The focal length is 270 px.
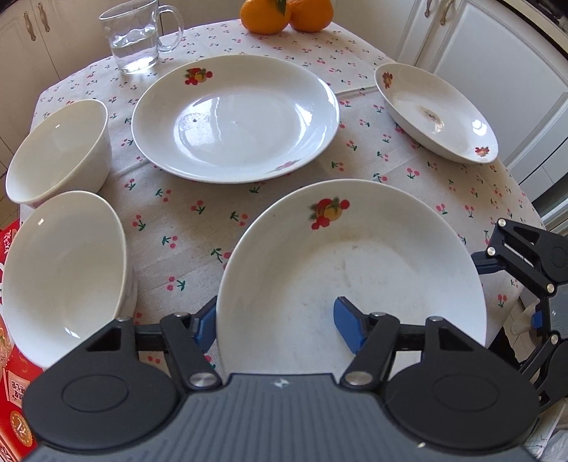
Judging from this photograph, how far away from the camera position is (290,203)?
0.157 meters

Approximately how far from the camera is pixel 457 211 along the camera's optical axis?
0.712 feet

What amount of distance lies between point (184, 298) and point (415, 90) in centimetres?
36.9

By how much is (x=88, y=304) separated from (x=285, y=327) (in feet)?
0.464

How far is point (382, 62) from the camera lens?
328 mm

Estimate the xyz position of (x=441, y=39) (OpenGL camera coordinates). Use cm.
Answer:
(55.2, 68.5, -58.7)

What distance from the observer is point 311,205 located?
0.539 ft

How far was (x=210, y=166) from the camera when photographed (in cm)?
20.4

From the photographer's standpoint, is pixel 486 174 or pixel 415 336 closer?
pixel 415 336

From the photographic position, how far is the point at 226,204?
194mm

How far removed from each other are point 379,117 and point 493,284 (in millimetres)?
215

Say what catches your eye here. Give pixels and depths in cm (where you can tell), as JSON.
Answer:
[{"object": "glass mug", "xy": [138, 38]}, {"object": "table", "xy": [199, 227], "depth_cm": 18.5}]

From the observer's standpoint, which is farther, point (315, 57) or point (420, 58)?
point (420, 58)

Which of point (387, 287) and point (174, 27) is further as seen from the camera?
point (174, 27)

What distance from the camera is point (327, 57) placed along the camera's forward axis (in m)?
0.311

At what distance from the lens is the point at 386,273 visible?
17.2cm

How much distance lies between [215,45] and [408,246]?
0.360 metres

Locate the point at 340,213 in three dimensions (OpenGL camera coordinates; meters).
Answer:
(0.040, 0.017, -0.173)
